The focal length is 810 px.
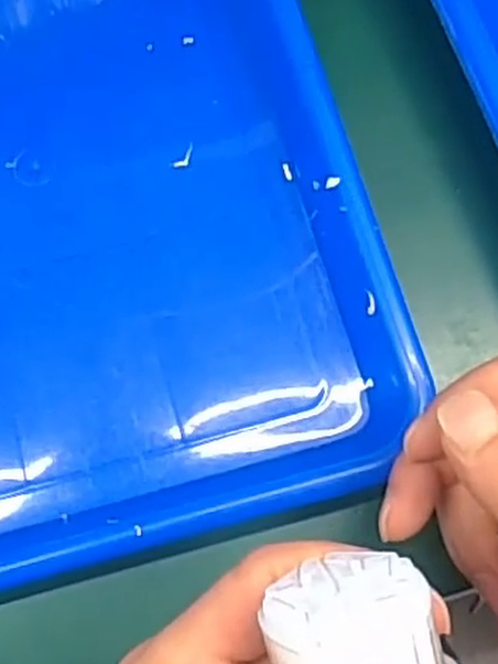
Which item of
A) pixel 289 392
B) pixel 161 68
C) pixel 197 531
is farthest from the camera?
pixel 161 68

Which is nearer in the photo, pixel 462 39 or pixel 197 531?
pixel 197 531

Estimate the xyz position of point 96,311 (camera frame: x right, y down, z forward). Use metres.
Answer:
(-0.062, -0.008, 0.326)

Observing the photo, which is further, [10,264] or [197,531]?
[10,264]

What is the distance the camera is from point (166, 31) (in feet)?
1.198

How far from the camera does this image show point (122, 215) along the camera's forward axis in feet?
1.117

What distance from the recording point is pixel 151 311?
0.329m

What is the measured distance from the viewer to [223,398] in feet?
1.055

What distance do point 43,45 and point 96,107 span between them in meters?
0.041

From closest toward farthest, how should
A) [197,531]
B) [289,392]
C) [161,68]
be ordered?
[197,531] → [289,392] → [161,68]

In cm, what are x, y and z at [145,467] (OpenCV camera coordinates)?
(-4.0, 5.3, 31.2)

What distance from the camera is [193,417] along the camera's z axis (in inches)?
12.52

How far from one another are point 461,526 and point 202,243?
5.98 inches

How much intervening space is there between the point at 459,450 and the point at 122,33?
243 mm

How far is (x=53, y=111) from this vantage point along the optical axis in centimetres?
35.1

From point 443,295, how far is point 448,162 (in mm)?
59

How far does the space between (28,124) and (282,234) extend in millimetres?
121

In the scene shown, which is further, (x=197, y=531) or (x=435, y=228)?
(x=435, y=228)

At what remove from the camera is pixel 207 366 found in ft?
1.068

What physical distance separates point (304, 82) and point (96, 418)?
158 mm

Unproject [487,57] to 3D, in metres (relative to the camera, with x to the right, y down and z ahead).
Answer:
(0.096, -0.110, 0.333)

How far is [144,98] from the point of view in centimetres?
35.6

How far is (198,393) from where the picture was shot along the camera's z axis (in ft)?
1.055
